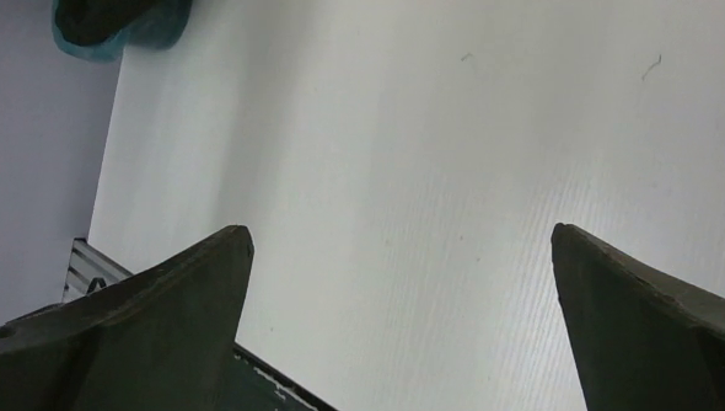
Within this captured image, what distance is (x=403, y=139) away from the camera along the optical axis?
43.5 cm

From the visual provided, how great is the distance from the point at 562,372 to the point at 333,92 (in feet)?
1.003

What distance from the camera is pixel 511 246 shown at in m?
0.364

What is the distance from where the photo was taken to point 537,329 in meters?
0.348

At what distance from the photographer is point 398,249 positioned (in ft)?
1.414

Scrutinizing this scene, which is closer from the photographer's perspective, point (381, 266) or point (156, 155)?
point (381, 266)

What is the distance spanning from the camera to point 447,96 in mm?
407

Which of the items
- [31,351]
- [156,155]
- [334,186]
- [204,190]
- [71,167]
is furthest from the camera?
[71,167]

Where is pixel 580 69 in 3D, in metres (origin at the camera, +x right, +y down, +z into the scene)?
(0.145, -0.090, 0.336)

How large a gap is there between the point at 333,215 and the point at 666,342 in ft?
1.342

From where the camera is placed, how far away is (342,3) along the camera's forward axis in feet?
1.620

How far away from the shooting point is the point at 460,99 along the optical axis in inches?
15.74

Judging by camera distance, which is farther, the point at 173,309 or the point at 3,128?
the point at 3,128

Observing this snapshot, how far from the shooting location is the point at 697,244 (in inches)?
11.28

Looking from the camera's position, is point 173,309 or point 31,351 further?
point 173,309

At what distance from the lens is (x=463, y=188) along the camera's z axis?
0.393 metres

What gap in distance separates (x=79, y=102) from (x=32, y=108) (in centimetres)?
6.2

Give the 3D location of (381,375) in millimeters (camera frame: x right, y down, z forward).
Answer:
(16, 136, 435)

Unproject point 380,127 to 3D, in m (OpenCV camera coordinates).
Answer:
(0.016, -0.067, 0.452)

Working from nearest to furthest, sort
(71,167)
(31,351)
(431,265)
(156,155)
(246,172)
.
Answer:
(31,351) < (431,265) < (246,172) < (156,155) < (71,167)

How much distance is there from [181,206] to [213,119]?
114 mm

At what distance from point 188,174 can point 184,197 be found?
28 mm

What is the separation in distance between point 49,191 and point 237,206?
1.349 feet
